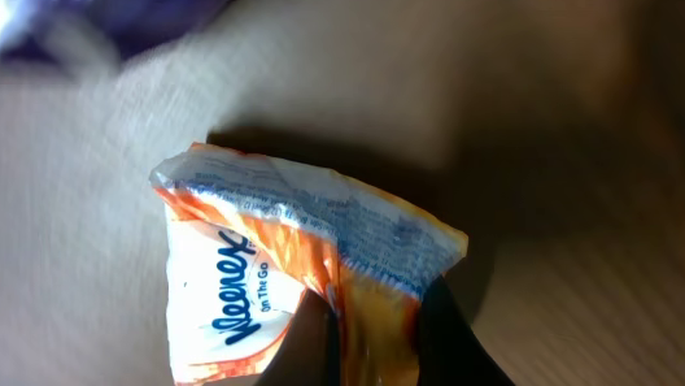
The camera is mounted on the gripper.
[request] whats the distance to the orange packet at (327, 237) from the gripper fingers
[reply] approximately 0.9 inches
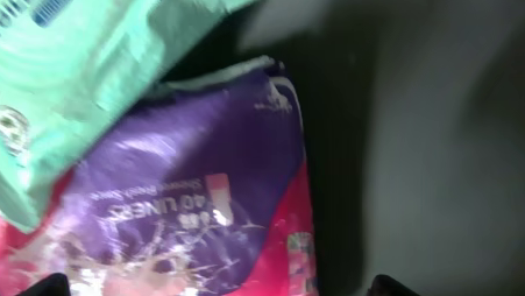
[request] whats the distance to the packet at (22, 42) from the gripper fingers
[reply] approximately 3.2 inches
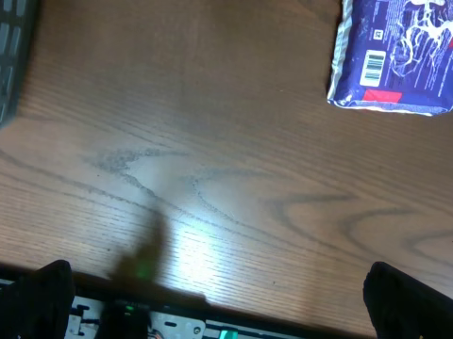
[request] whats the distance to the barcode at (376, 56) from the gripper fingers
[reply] approximately 11.3 inches
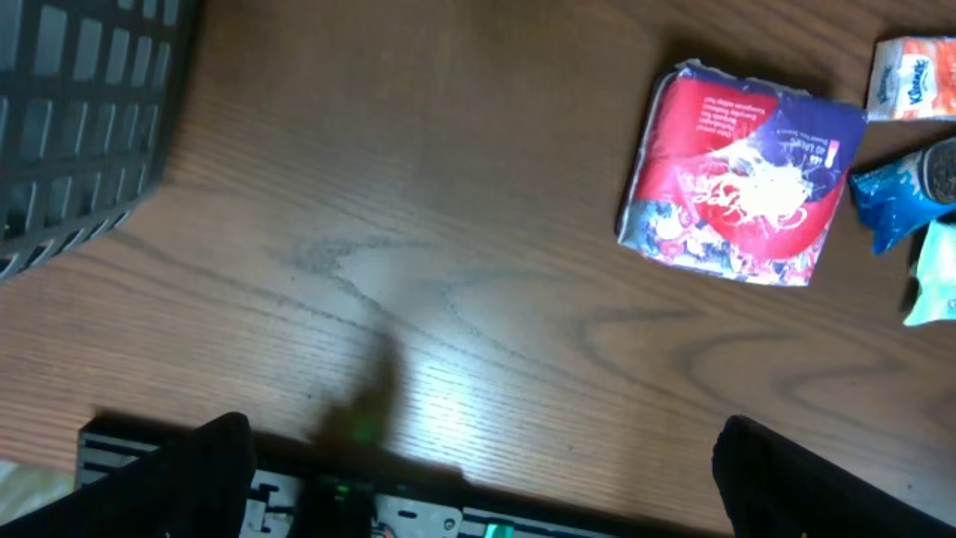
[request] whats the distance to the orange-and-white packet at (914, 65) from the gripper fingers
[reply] approximately 15.9 inches
